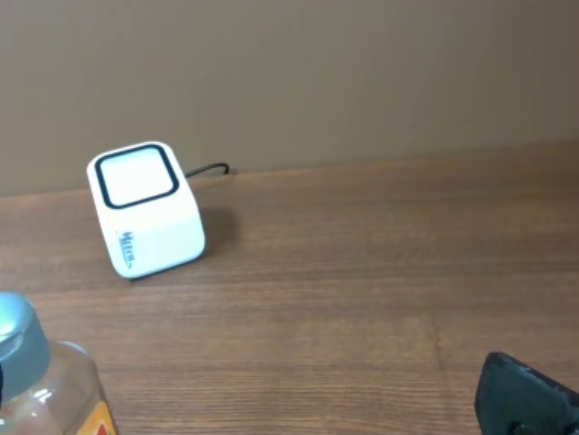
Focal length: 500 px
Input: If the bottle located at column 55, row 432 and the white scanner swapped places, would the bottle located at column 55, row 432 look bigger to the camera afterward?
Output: no
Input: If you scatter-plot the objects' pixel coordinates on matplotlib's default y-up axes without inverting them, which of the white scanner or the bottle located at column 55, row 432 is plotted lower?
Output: the white scanner
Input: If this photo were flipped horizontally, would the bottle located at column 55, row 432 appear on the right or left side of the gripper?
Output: right
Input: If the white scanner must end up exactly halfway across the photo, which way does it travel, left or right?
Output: right
